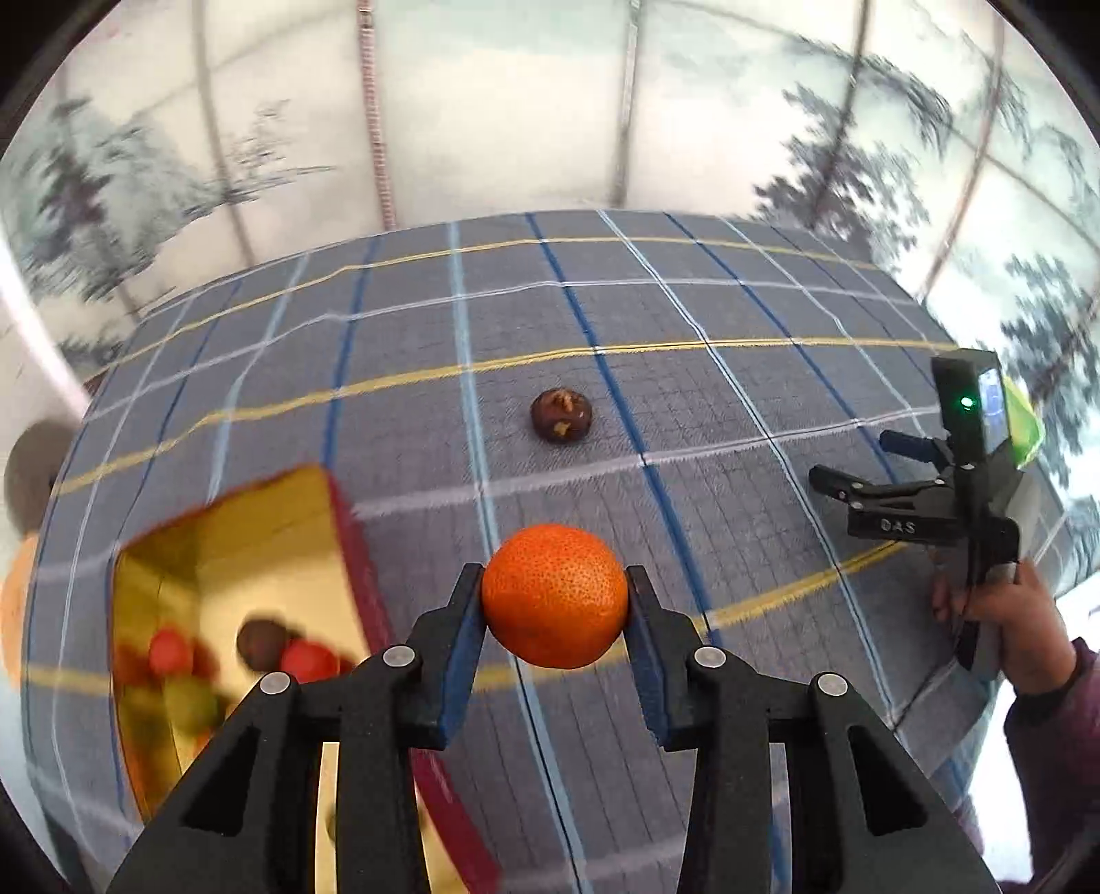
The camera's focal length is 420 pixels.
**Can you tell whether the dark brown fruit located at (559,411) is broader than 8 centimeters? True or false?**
False

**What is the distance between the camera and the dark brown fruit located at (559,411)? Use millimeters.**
257

